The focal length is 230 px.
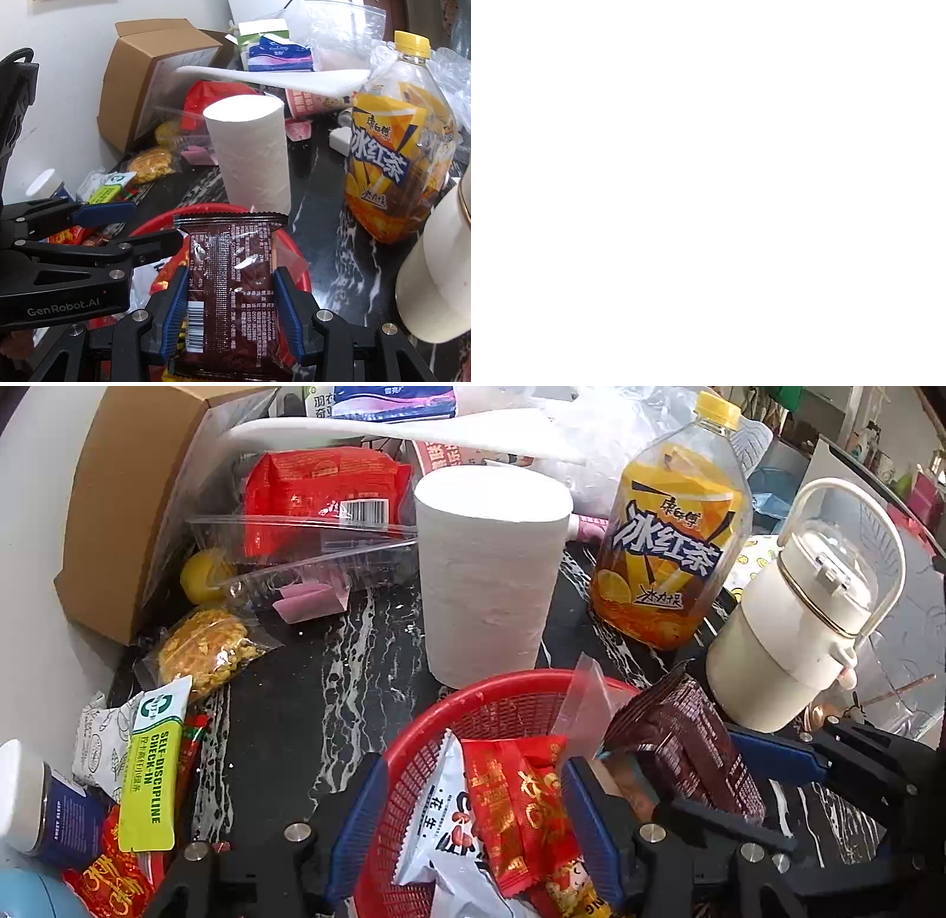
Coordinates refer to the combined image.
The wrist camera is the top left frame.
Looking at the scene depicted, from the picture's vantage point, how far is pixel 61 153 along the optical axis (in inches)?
13.73

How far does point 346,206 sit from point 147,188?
304mm

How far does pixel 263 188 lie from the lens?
8.44 inches

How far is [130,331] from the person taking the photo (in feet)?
0.198

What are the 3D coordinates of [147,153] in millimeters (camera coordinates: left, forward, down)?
(166, 401, -73)

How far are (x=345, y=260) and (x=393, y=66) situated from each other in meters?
0.184

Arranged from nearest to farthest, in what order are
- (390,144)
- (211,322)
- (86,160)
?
1. (211,322)
2. (390,144)
3. (86,160)

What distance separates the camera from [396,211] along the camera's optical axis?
16.1cm

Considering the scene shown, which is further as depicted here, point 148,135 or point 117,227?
point 148,135

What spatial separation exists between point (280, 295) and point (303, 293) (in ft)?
0.036

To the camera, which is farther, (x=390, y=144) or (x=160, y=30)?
(x=160, y=30)

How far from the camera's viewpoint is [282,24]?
45.7 cm

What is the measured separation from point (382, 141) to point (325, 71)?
31.9 centimetres

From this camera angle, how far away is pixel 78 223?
5.66 inches

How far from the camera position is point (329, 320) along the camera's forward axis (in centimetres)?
6.6

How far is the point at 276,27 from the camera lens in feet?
1.485

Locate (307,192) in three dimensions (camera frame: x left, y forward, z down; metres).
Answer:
(-0.092, 0.279, 0.001)
